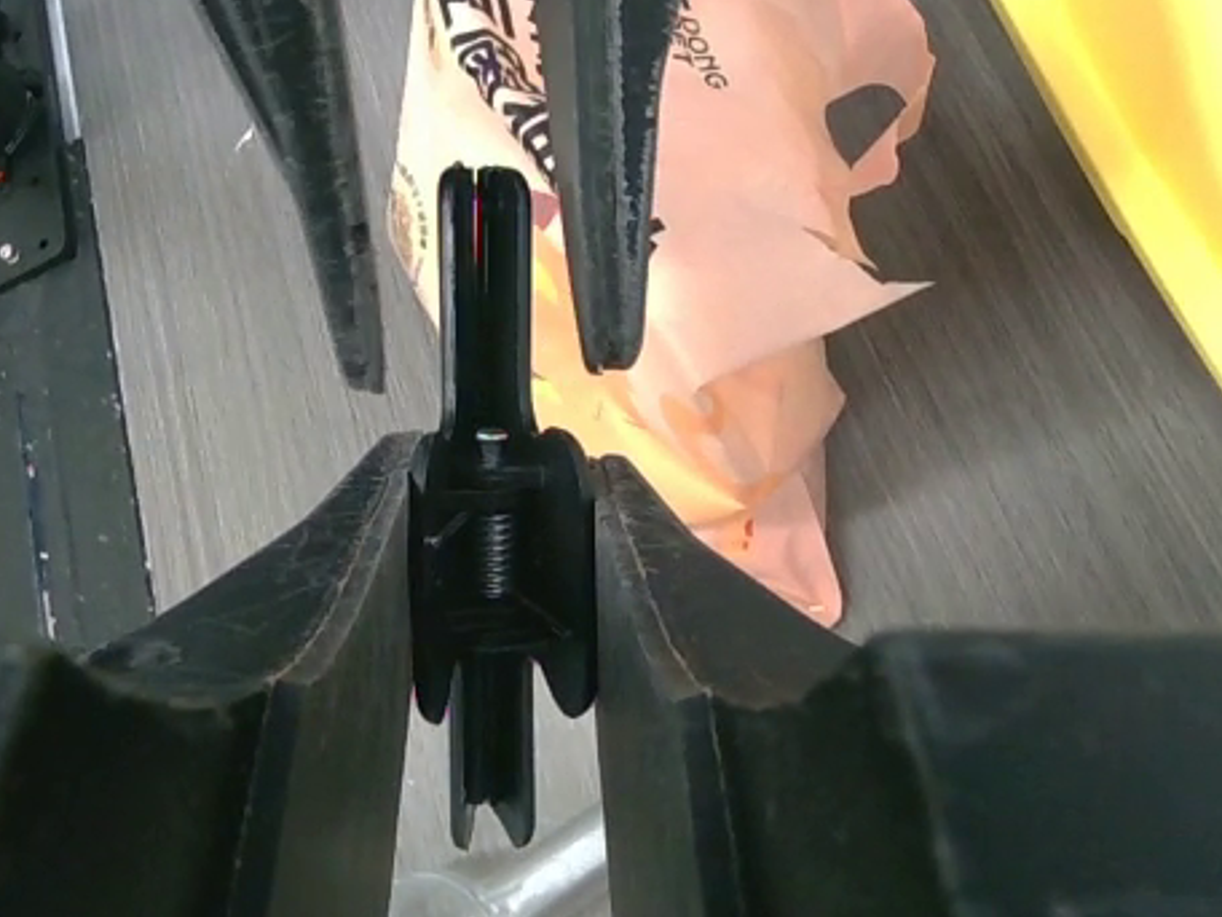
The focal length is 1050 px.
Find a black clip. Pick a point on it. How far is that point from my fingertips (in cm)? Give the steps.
Where the fingertips would meet: pixel (504, 469), depth ≈ 14.9 cm
Black clip: pixel (499, 545), depth ≈ 13.6 cm
Ahead = object depth - fingertip depth = 13.6 - 14.9 = -1.3 cm
Right of the fingertips ≈ 0.0 cm
Down from the fingertips ≈ 0.8 cm
Distance = √(ahead² + right² + down²) = √((-1.3)² + 0.0² + 0.8²) = 1.5 cm
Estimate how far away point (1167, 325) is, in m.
0.353
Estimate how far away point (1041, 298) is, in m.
0.370
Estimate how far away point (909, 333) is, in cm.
38.4
